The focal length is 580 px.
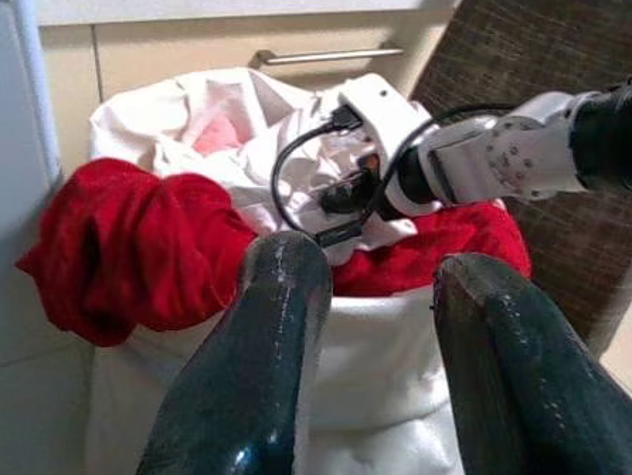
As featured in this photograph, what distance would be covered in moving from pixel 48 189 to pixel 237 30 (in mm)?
332

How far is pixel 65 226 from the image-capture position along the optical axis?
33.9 cm

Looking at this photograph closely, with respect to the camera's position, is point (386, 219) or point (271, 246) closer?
point (271, 246)

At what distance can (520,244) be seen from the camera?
45.0 cm

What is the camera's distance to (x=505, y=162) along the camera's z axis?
1.140 feet

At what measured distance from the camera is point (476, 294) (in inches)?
3.22

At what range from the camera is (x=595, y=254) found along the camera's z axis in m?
0.562

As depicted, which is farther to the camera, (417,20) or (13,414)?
(417,20)

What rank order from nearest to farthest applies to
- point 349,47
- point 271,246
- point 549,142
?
point 271,246 → point 549,142 → point 349,47

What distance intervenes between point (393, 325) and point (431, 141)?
127mm

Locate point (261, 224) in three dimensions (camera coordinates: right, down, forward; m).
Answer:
(-0.040, -0.010, 0.428)

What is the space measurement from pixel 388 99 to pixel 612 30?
323 millimetres

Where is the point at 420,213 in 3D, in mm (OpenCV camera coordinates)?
(74, -17, 410)

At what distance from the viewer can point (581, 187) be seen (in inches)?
12.95

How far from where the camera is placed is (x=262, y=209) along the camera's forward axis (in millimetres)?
438

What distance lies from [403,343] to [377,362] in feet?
0.063

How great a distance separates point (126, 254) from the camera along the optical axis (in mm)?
329

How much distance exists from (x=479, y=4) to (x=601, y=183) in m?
0.473

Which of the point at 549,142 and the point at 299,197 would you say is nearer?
the point at 549,142

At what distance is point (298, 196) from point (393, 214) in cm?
7.9

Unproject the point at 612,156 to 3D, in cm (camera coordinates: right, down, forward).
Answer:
(15.7, -4.3, 30.1)

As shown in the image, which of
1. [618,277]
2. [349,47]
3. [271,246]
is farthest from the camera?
[349,47]

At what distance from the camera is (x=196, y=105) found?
0.520 meters
